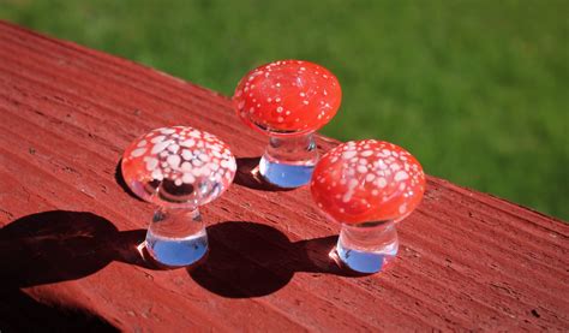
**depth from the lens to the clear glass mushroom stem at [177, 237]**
267 millimeters

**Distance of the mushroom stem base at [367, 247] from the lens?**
268 millimeters

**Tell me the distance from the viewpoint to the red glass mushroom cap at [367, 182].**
252 millimeters

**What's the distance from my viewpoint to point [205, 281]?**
261 millimeters

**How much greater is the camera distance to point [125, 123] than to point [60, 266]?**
56 millimeters

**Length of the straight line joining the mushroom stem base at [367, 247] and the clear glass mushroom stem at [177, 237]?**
43 millimeters

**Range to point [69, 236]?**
268 millimeters

